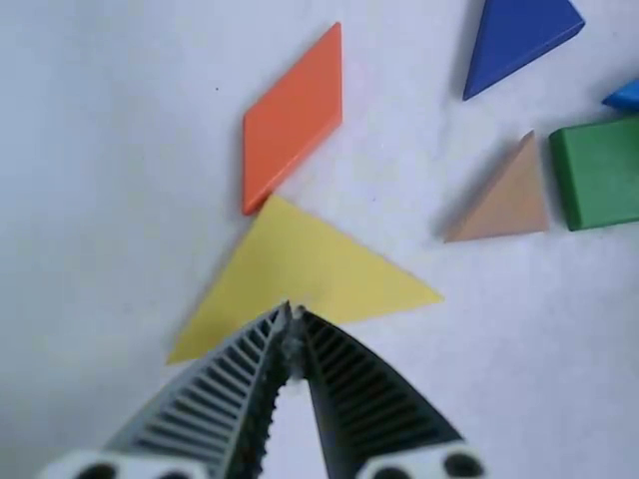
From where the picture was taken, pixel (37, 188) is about 165mm away.
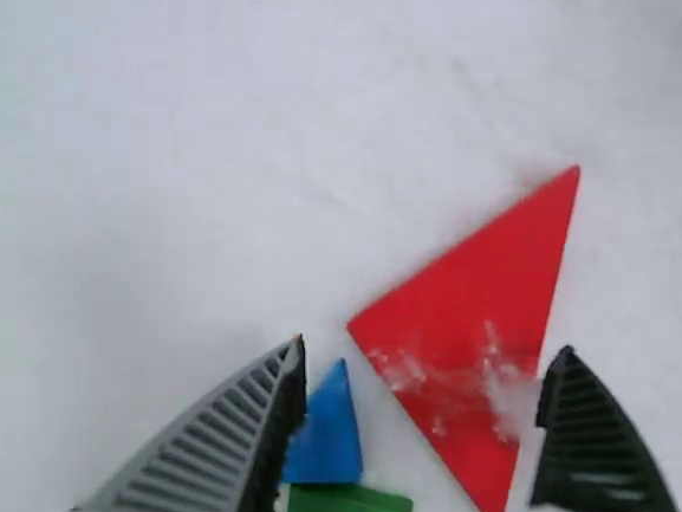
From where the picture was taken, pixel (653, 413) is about 153mm away.
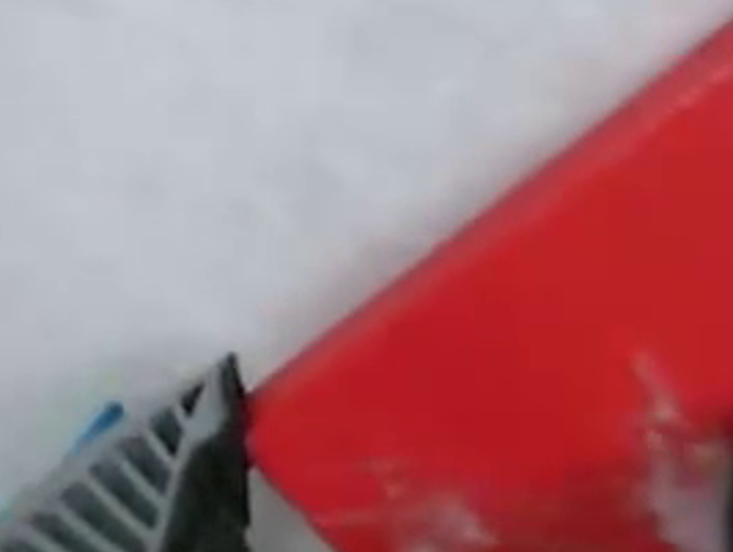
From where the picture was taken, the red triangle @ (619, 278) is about 114mm away.
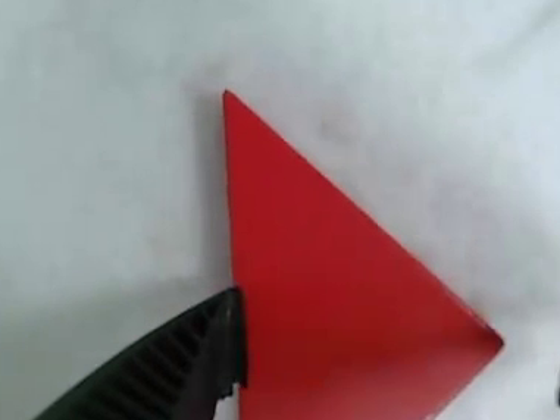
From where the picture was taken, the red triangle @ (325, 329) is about 127mm away.
